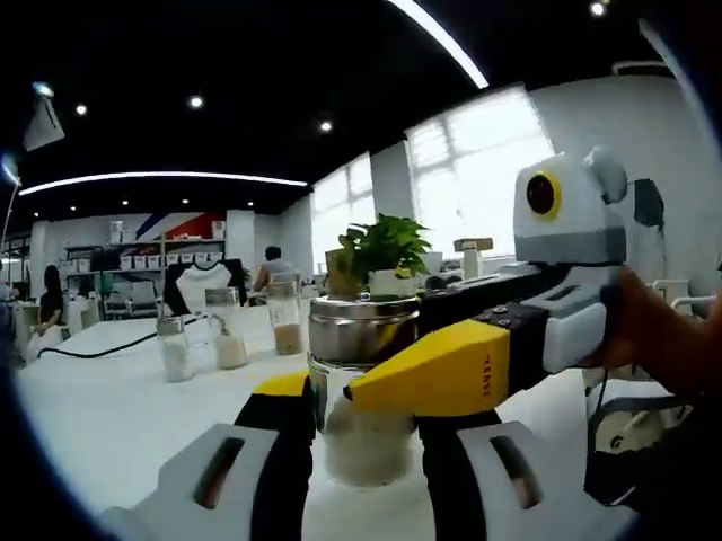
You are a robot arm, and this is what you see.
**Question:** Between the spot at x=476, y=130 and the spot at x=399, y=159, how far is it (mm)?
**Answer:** approx. 1058 millimeters

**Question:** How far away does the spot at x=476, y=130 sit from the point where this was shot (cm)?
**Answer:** approx. 204.4 centimeters

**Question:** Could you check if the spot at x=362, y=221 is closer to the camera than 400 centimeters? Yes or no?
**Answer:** yes

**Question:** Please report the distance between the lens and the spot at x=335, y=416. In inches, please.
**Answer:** approx. 3.1 inches

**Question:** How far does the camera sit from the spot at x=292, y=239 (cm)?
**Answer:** approx. 488.8 centimeters

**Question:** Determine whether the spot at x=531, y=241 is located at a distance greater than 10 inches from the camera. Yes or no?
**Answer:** no

